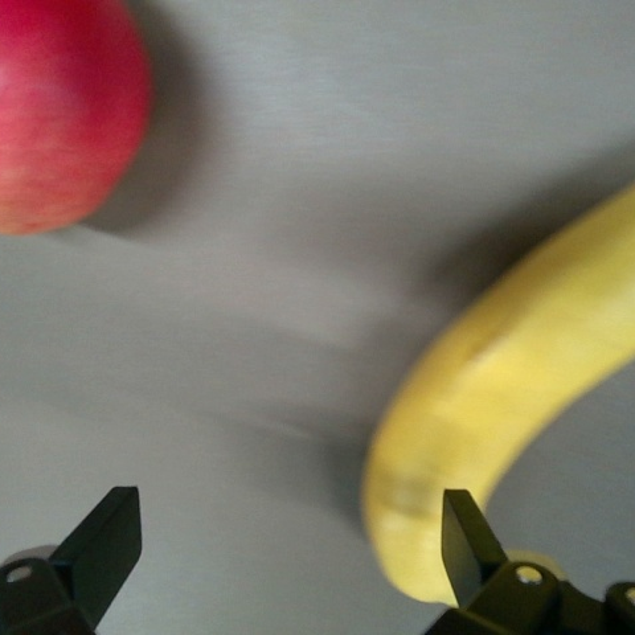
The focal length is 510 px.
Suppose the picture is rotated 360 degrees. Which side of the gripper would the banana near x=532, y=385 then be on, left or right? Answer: Right
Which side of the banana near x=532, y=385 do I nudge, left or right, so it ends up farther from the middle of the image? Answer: Left
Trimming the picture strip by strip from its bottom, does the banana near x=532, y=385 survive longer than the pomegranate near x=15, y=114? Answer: No
